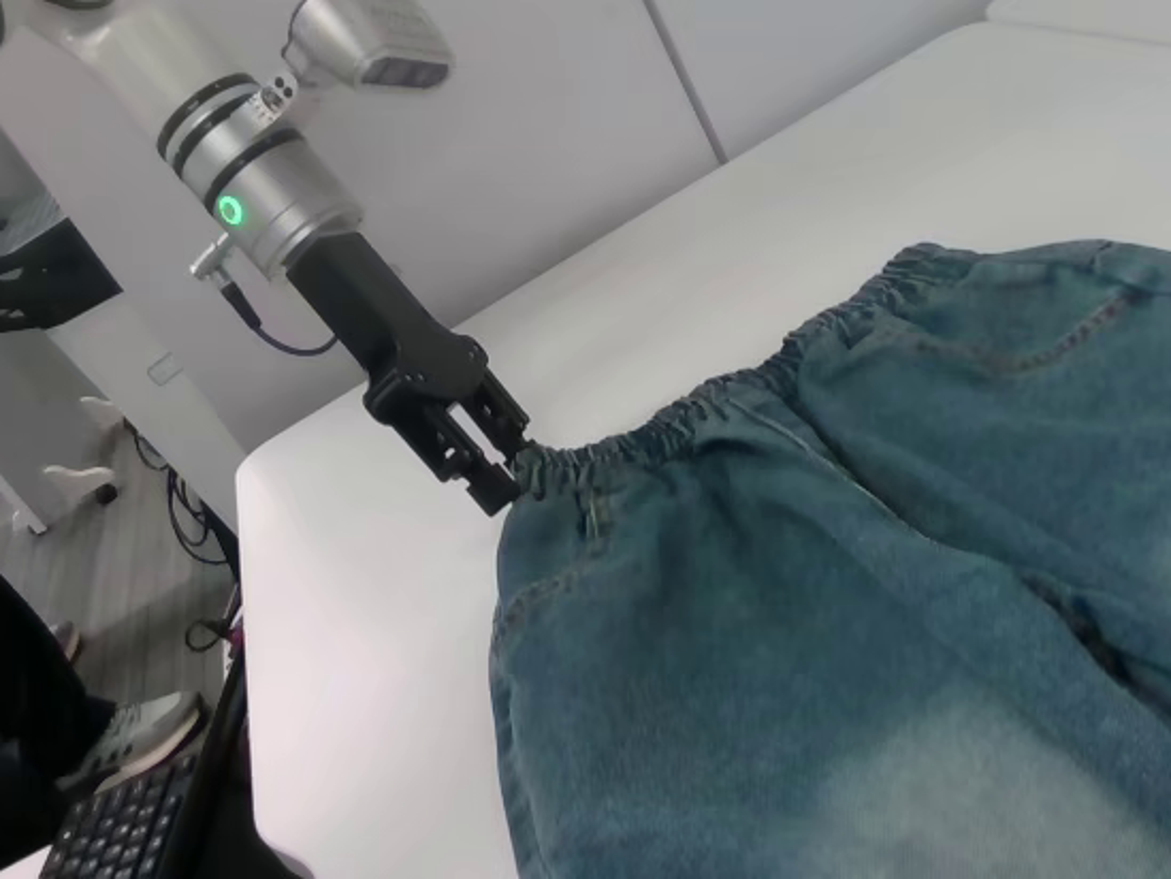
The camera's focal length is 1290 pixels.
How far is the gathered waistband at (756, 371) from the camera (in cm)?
59.7
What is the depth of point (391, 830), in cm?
48.8
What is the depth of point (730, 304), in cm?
71.1
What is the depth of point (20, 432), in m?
3.140
